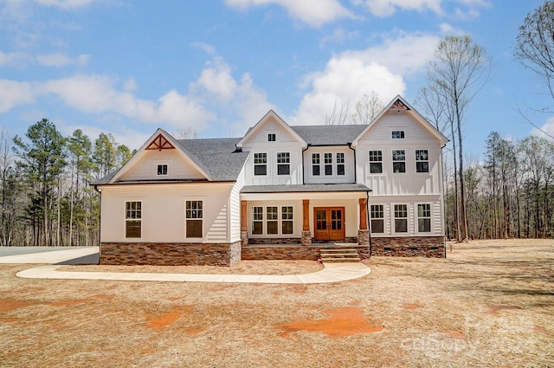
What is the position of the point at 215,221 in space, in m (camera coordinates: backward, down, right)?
(-15.43, 1.71, -2.85)

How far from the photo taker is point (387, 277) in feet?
40.5

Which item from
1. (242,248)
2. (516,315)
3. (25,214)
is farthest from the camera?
(25,214)

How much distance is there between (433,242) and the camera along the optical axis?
18.2 m

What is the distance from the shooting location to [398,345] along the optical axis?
587 cm

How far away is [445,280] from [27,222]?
4268cm

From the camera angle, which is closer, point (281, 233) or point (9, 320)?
point (9, 320)

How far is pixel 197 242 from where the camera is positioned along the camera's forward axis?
50.6 ft

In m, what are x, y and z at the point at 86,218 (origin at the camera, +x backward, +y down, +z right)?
(-37.53, 3.88, -21.37)

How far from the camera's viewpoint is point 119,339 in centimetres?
632

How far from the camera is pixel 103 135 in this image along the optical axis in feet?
125

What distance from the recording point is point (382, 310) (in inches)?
321

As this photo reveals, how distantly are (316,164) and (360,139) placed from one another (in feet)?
9.23

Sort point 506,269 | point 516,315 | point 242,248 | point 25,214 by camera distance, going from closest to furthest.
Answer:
point 516,315, point 506,269, point 242,248, point 25,214

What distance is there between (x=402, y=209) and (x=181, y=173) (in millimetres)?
11908

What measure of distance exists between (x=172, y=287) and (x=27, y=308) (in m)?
3.81

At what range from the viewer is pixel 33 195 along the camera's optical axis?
35.3 meters

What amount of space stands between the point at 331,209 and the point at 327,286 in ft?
27.5

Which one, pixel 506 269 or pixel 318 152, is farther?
pixel 318 152

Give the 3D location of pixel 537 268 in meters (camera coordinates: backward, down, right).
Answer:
(-13.95, 3.53, 10.86)

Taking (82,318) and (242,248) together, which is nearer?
(82,318)

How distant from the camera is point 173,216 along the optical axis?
15734 millimetres

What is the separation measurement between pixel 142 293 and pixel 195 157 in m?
8.60
